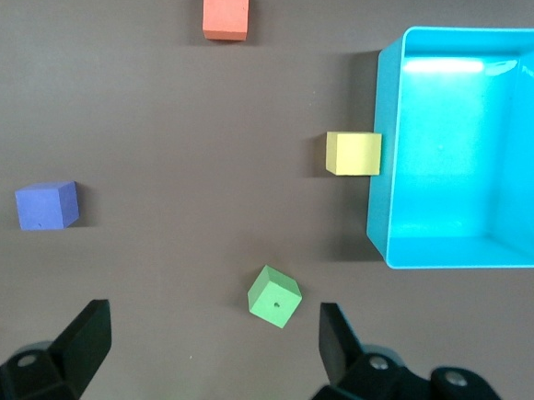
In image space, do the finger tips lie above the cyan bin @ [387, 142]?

No.

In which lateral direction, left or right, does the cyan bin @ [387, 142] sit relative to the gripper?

Right, judging by the image.

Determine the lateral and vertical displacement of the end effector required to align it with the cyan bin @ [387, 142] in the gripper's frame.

Move 0.218 m right and 0.073 m up.

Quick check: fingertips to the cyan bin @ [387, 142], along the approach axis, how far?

Still 0.342 m.

